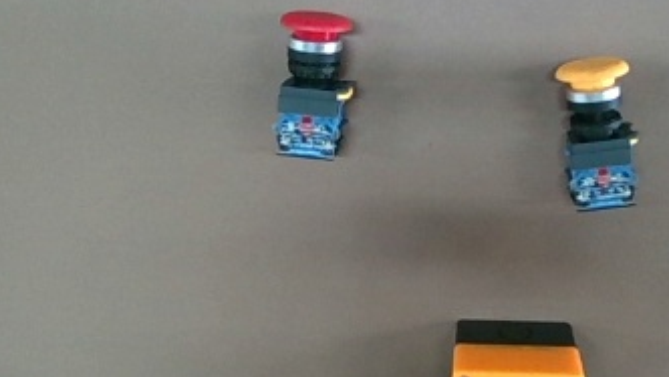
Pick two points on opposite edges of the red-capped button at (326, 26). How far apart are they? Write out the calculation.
True size ~ 3.6 cm
Edge pixels: (285, 26), (353, 26)
Size in pixels = 353 - 285 = 68 px
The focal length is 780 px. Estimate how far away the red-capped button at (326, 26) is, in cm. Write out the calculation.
Depth = focal length * true size / size in pixels = 780 * 3.6 / 68 = 41.3 cm
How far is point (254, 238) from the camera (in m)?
0.475
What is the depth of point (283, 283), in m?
0.482
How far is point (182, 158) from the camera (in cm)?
46.5
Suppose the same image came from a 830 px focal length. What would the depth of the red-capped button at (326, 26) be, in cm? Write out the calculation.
Depth = focal length * true size / size in pixels = 830 * 3.6 / 68 = 43.9 cm
